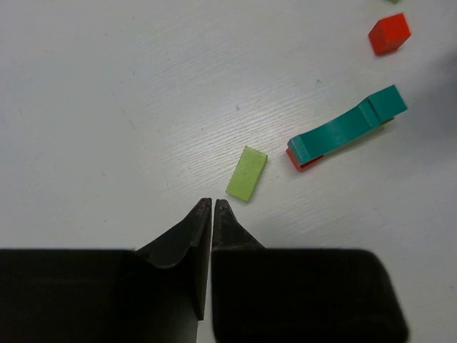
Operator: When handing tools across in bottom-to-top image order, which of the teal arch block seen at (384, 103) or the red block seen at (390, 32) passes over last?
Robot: The red block
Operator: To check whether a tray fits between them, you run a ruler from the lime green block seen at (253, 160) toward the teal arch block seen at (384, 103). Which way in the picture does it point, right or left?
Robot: Right
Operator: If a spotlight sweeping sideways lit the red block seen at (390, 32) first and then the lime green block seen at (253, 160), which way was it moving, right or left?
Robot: Left
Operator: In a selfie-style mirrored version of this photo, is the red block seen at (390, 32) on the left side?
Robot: Yes
